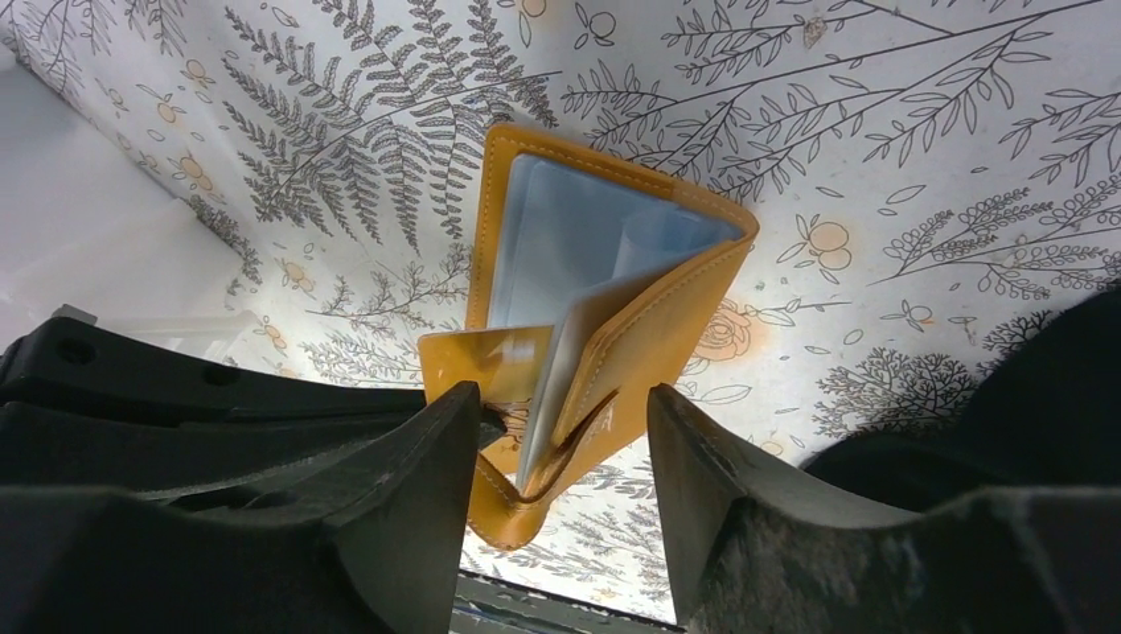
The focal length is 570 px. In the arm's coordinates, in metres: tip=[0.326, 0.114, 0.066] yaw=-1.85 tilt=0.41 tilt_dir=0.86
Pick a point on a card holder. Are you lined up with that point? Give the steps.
Card holder: pixel (612, 245)
Going straight down, the gripper lands at: (562, 393)
Error right in the picture ≈ -0.005 m, after correcting for the viewing angle (in raw pixels, the point is right of the landing spot)
Error up in the picture ≈ 0.012 m
Picture right, in the arm's axes = (cos(yaw), sin(yaw)) = (cos(-1.85), sin(-1.85)) = (-0.276, -0.961)
Picture up, in the arm's axes = (-sin(yaw), cos(yaw)) = (0.961, -0.276)
Move = error right · picture right + error up · picture up = -0.005 · (-0.276, -0.961) + 0.012 · (0.961, -0.276) = (0.013, 0.001) m
Target = tip + move = (0.326, 0.114) + (0.013, 0.001) = (0.339, 0.115) m
Distance to move = √(0.013² + 0.001²) = 0.013 m
Lined up (within 0.02 m)? 0.013 < 0.02, so yes
